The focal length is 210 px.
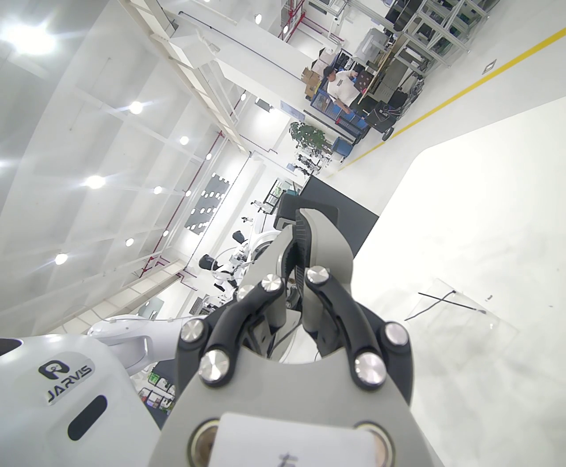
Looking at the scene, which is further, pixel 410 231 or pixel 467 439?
pixel 410 231

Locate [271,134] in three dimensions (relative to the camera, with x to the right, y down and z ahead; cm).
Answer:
(-63.6, -251.9, 605.2)

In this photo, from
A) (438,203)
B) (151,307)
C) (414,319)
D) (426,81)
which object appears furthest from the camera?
(151,307)

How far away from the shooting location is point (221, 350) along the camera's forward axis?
2.45 inches

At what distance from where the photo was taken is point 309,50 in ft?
17.07

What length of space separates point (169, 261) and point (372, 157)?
6.08 metres

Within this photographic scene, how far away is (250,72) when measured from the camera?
3.58 m

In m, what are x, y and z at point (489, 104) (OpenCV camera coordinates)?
(1.526, -0.927, 1.608)

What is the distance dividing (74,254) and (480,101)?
5987 mm

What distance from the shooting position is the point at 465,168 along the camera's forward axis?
0.49 m

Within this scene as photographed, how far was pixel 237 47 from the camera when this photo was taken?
3.46m

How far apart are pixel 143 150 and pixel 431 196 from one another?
15.196 feet

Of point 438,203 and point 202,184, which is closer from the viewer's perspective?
point 438,203

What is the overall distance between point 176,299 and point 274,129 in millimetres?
5593

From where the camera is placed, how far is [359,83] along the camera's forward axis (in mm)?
3770

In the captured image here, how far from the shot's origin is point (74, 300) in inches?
150.06

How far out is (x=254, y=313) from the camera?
7.6cm
